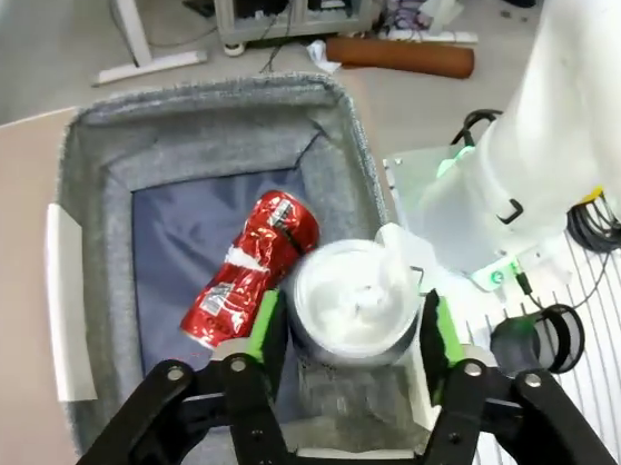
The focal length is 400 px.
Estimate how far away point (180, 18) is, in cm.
150.4
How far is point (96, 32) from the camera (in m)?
1.455
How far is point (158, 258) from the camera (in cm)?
32.3
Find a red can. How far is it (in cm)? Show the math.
Pixel: (281, 231)
Edges: (205, 345), (300, 202)
Span in the image = √((300 - 205)² + (345 - 202)²) = 172 px
Actual span ≈ 12.6 cm
Distance from the camera = focal length × actual span / span in the image = 400 × 12.6 / 172 = 29.3 cm
